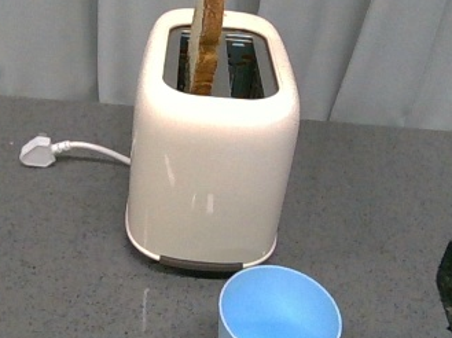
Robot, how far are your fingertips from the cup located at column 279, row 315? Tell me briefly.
The gap is 12.3 in.
